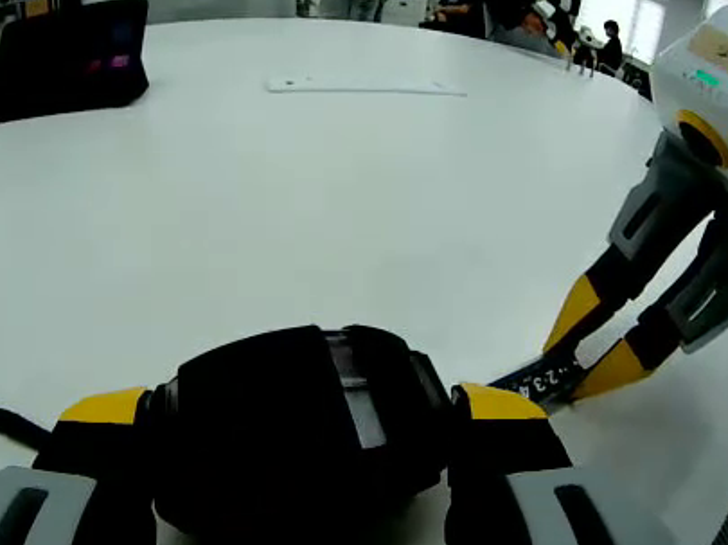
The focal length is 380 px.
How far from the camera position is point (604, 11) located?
3.78m

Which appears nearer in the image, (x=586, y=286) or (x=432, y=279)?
(x=586, y=286)

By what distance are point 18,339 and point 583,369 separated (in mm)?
298

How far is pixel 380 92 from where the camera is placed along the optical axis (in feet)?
1.51

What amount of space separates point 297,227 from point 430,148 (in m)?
0.19

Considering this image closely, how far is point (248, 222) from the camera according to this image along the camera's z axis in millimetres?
235

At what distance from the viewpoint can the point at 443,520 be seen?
0.431 feet

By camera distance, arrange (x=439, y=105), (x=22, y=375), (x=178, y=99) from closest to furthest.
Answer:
(x=22, y=375), (x=178, y=99), (x=439, y=105)

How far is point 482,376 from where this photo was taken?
0.18 meters

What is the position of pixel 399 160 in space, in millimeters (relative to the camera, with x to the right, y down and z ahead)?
(33, -98, 328)

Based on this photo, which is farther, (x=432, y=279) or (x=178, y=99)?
(x=178, y=99)

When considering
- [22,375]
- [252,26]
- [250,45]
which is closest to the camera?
[22,375]

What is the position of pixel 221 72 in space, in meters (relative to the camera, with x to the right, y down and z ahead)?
(-0.193, -0.273, 0.446)

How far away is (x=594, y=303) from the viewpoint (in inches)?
6.67

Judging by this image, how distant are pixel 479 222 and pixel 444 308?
0.10 metres

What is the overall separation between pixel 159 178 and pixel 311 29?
716 mm

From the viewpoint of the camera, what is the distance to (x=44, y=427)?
113 mm

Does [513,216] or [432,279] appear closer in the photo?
[432,279]

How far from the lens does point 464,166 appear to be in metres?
0.34

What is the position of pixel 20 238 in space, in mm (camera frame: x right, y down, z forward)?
(-229, -13, 179)

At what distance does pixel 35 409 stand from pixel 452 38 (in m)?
1.22

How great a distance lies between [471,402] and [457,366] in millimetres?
96

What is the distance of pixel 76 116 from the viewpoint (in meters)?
0.31
